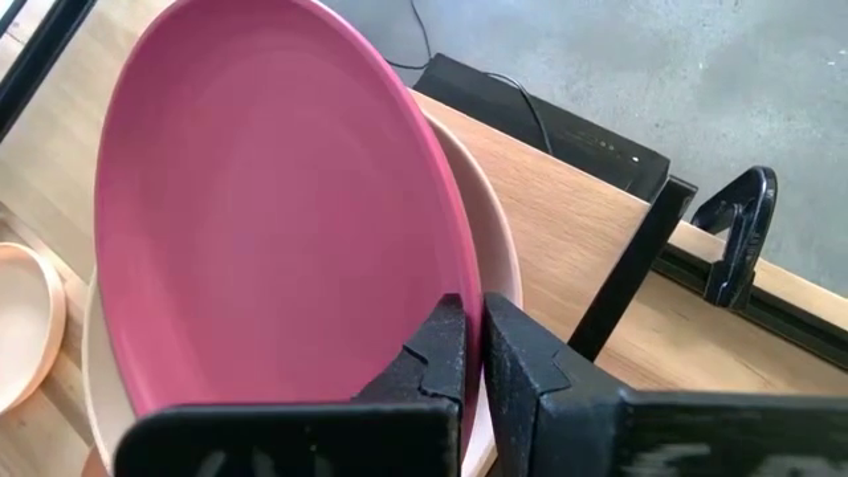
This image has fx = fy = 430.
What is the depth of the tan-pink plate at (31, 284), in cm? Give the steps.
Actual size: about 14.6 cm
Edge pixels: (33, 252), (33, 391)
Size in pixels = 391 - 252 = 139 px
Distance from the camera = focal length * actual size / size in pixels = 430 * 14.6 / 139 = 45.2 cm
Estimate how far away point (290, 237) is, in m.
0.167
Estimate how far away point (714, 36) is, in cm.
115.5
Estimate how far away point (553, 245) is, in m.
0.193
